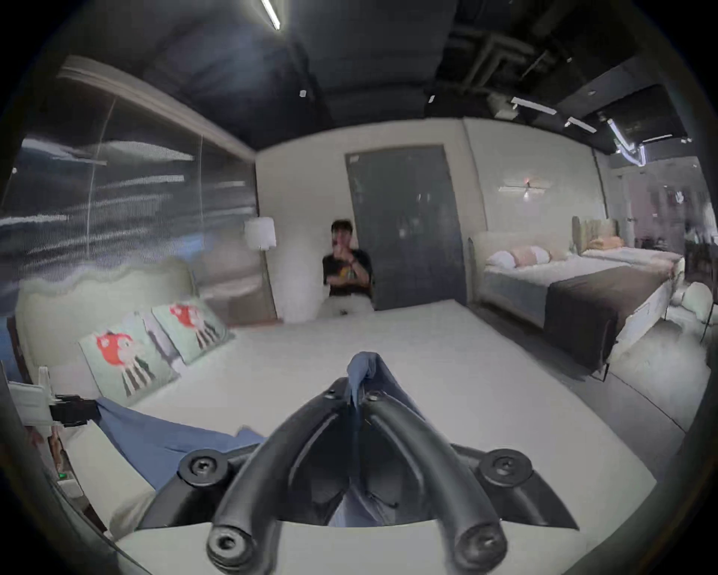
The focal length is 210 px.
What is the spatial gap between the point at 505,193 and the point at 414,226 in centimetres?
157.4

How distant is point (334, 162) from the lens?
2.635 meters

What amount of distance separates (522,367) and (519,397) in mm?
145

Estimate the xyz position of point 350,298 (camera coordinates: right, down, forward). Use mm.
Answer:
(-64, 74, 1672)

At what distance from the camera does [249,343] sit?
3.579 feet

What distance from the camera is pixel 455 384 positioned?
512 mm

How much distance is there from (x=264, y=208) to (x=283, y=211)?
1.095 ft

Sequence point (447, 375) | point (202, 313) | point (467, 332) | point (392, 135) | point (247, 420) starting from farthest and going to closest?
1. point (392, 135)
2. point (202, 313)
3. point (467, 332)
4. point (447, 375)
5. point (247, 420)

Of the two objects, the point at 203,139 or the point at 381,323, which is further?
the point at 203,139

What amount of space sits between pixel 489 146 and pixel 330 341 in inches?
138.08

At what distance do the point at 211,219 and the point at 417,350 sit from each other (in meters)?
2.263

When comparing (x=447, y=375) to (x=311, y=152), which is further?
(x=311, y=152)

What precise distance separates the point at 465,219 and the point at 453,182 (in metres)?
0.554

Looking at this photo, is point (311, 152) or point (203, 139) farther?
point (311, 152)

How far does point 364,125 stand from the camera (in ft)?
8.173

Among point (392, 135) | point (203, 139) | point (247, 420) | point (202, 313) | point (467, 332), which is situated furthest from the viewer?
point (392, 135)

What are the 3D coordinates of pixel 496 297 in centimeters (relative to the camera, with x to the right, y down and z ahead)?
(161.4, 10.6, 216.9)

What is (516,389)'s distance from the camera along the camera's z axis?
409mm

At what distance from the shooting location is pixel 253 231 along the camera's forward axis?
6.762 ft

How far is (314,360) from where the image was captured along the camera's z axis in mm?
808

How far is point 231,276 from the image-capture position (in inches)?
81.67

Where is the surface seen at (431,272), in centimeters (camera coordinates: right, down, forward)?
(100.4, -22.7, 282.8)

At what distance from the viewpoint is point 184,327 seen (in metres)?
0.925
